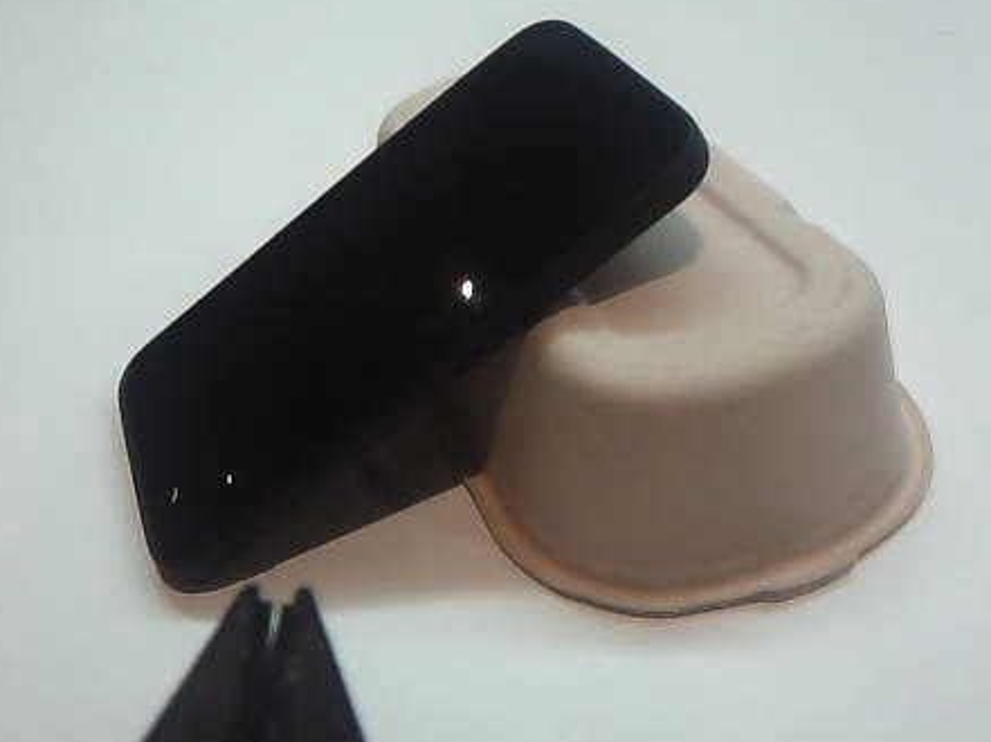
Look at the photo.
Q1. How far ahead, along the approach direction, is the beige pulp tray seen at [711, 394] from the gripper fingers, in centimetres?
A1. Approximately 10.3cm

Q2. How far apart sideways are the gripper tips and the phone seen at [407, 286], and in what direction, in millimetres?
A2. Right by 14mm

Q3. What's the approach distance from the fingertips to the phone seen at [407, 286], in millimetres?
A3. Approximately 142mm

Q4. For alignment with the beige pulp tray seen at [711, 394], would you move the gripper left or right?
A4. Right

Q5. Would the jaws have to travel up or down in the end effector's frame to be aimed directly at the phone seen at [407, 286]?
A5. Down

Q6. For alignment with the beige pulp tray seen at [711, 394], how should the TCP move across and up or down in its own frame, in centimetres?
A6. Right by 7.7cm, then down by 5.8cm

